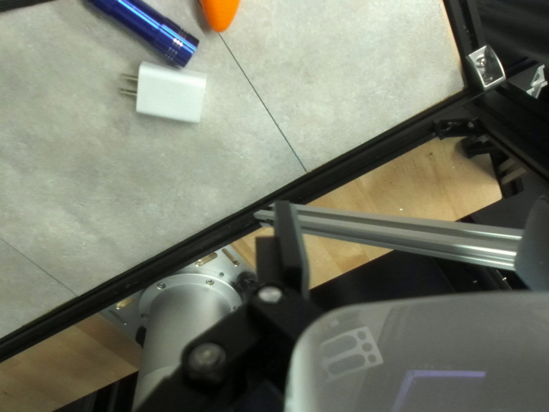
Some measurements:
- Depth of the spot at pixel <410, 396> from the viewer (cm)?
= 6.5
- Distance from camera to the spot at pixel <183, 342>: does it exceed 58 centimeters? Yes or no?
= no
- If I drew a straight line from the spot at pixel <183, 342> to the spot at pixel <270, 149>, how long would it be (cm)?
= 20.6
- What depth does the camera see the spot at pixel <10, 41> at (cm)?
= 31.3
